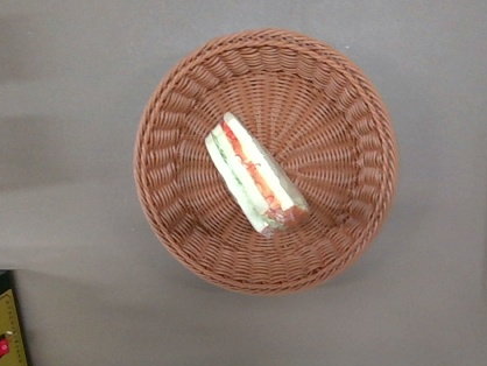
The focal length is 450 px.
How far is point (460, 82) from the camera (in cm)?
52.2
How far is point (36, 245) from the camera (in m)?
0.59
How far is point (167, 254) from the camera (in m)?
0.59
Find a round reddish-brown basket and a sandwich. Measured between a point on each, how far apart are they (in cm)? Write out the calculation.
Round reddish-brown basket: at (160, 196), depth ≈ 52.9 cm
Sandwich: at (255, 174), depth ≈ 46.0 cm
Offset across the image ≈ 11.5 cm
Depth offset = 52.9 - 46.0 = 6.9 cm
Distance = √(offset across the image² + depth offset²) = √(11.5² + 6.9²) = 13.4 cm
